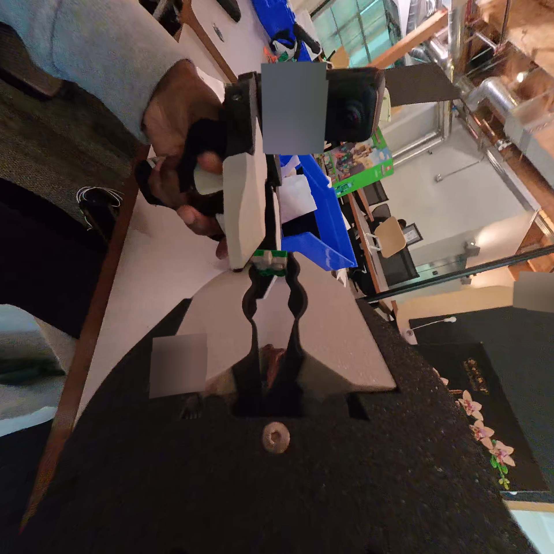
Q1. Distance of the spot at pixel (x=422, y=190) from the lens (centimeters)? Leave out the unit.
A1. 498.5

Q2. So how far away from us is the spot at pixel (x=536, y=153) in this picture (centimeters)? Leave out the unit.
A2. 279.8

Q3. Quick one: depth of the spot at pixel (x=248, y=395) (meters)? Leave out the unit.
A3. 0.257

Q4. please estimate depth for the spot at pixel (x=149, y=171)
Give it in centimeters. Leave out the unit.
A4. 16.9

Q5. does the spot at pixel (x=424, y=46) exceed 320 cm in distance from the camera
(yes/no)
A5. yes

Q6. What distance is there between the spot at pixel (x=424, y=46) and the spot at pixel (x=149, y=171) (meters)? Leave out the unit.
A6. 6.635

